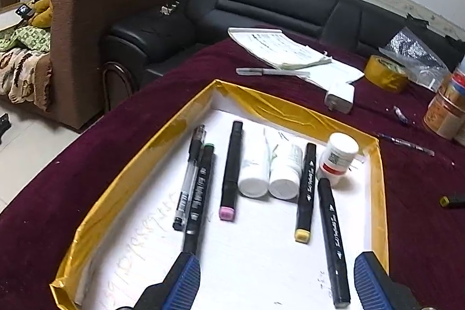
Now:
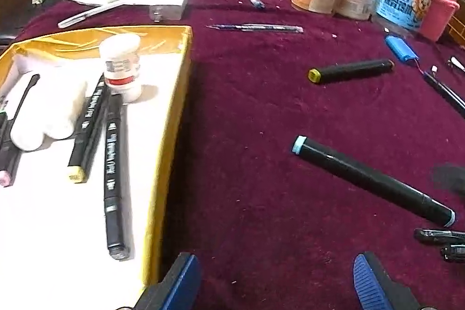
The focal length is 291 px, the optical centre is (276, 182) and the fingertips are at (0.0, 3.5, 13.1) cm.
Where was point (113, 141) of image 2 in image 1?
[335, 220]
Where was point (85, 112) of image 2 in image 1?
[306, 185]
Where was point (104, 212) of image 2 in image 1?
[333, 273]
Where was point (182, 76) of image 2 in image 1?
[379, 185]
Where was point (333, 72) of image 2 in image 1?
[456, 201]
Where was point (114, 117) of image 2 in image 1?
[332, 200]
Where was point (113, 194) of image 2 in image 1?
[341, 262]
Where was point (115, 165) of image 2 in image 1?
[339, 241]
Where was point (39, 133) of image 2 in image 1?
[264, 188]
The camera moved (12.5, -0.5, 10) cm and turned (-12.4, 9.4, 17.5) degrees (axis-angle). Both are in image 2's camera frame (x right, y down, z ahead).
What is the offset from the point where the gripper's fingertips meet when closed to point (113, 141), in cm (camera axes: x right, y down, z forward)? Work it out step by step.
Same point in image 1: (335, 220)
Lens distortion: too large to triangulate
Depth: about 17.9 cm
Right of the camera: about -11.4 cm
Down from the camera: about -2.9 cm
Offset = (right, down, depth) - fingertips = (-11.4, -2.9, 17.9) - (0.0, 3.5, 13.1) = (-11.4, -6.4, 4.8) cm
Between the fingers? no
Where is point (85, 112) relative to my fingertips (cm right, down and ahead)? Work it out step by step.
Same point in image 1: (306, 185)
Lens distortion: too large to triangulate
Depth: about 19.0 cm
Right of the camera: about -15.2 cm
Down from the camera: about -5.6 cm
Offset = (right, down, depth) - fingertips = (-15.2, -5.6, 19.0) - (0.0, 3.5, 13.1) = (-15.2, -9.1, 5.9) cm
Between the fingers? no
